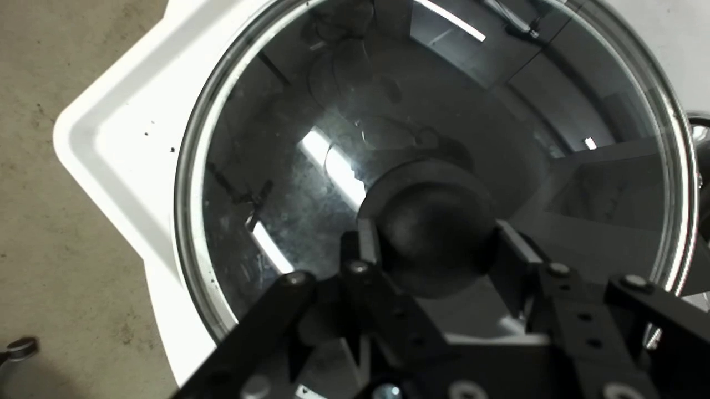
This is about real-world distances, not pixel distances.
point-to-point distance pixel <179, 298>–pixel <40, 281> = 107.3 cm
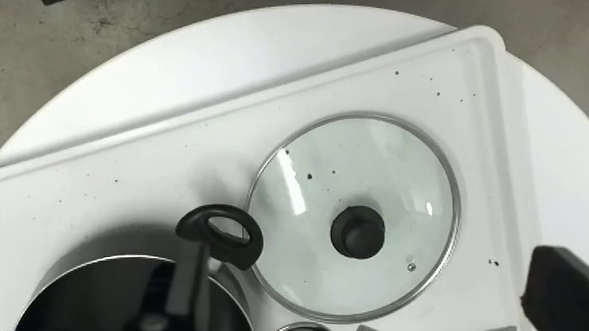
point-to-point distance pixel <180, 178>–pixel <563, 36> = 113.6 cm
